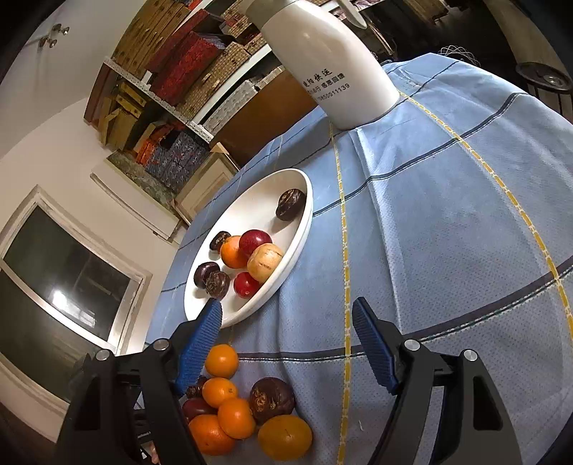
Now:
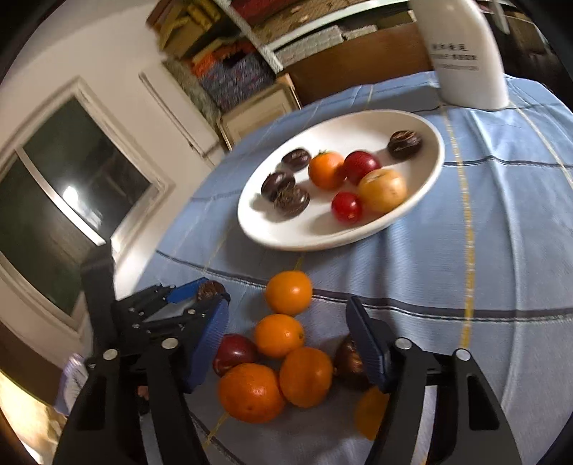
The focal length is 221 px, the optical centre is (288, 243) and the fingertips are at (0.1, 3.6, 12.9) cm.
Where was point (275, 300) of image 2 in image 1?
[211, 368]
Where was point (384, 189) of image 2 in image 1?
[259, 265]
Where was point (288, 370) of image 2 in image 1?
[221, 415]
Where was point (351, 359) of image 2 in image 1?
[256, 402]
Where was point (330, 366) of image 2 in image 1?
[248, 408]
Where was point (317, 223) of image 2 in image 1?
[236, 300]
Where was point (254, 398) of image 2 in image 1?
[208, 437]
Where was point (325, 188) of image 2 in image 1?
[237, 268]
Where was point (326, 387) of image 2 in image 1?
[249, 423]
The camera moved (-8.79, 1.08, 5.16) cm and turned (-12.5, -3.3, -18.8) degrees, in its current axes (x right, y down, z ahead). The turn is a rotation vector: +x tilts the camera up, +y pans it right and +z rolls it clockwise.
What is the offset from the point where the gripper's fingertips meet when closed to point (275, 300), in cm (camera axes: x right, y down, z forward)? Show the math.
Same point in image 1: (211, 368)
Lens distortion: too large to triangulate
Estimated depth ≈ 16.4 cm
Right of the camera = (x − centre x) × depth ÷ focal length = (275 − 288) × 16.4 ÷ 221 = -1.0 cm
Down from the camera = (y − centre y) × depth ÷ focal length = (300 − 243) × 16.4 ÷ 221 = 4.2 cm
Offset = (right, down, depth) − fingertips = (-1.0, 4.2, 16.4) − (0.1, 3.6, 12.9) = (-1.1, 0.6, 3.5) cm
If I closed now, would that point be between the fingertips? no
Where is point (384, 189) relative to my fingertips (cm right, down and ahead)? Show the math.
Same point in image 1: (259, 265)
Lens distortion: too large to triangulate
Estimated depth ≈ 15.8 cm
Right of the camera ≈ 7.5 cm
Down from the camera ≈ -4.3 cm
Offset = (right, down, depth) − fingertips = (7.5, -4.3, 15.8) − (0.1, 3.6, 12.9) = (7.4, -7.9, 2.9) cm
If I closed now, would that point be between the fingertips? no
